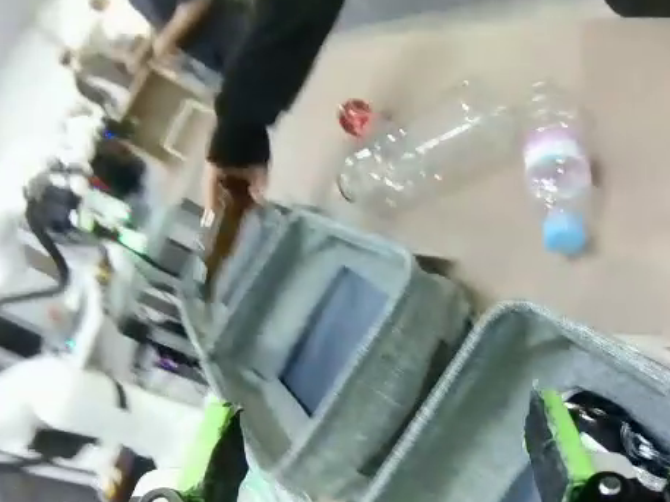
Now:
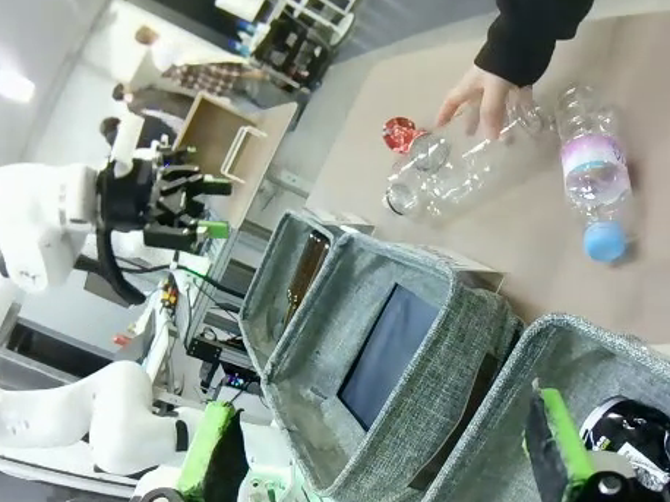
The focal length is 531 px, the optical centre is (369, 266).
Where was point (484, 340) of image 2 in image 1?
[437, 324]
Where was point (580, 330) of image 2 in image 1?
[542, 316]
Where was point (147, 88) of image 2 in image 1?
[95, 56]
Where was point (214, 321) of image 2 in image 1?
[147, 300]
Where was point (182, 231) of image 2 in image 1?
moved
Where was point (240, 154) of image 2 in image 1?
[184, 129]
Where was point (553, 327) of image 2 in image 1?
[513, 313]
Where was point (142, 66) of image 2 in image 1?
[92, 33]
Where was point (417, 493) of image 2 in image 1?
[364, 478]
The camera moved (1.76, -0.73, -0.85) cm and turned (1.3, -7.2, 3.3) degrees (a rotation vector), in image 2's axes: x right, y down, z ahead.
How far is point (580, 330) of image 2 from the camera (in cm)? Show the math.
In image 1: (542, 316)
Lens distortion: too large to triangulate
Estimated depth ≈ 30.6 cm
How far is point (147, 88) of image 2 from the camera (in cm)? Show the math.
In image 1: (95, 56)
Lens distortion: too large to triangulate
Estimated depth ≈ 439.7 cm
